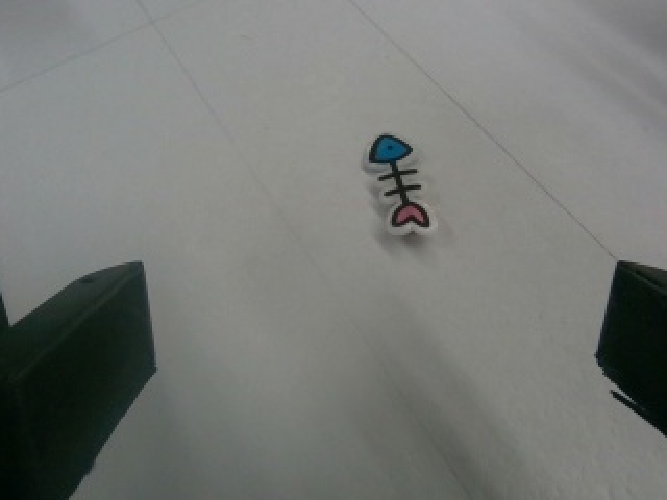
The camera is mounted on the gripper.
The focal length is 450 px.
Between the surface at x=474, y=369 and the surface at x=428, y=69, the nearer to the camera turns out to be the surface at x=474, y=369.
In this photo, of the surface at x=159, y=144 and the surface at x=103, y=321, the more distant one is the surface at x=159, y=144.
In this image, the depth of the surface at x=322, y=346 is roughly 157 mm.
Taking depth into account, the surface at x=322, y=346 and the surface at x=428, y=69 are 136 mm apart.
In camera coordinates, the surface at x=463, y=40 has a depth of 215 mm.
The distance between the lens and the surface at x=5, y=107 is 217 mm.
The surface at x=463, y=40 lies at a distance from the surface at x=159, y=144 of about 150 mm.
